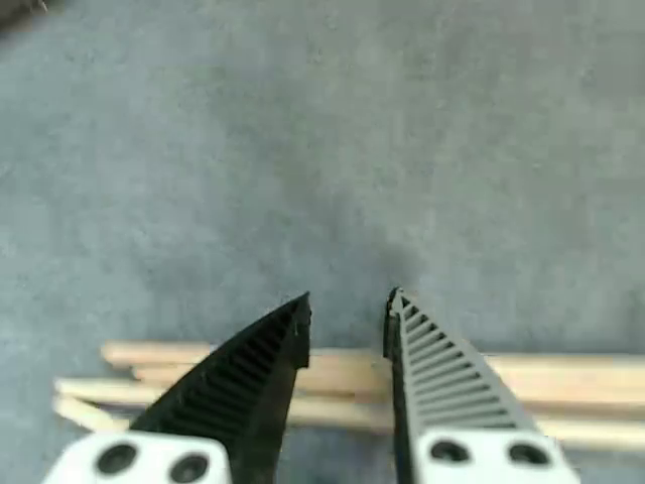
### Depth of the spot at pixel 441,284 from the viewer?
0.136 m

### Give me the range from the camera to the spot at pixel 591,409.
0.114 m

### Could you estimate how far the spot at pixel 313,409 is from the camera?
0.127 m

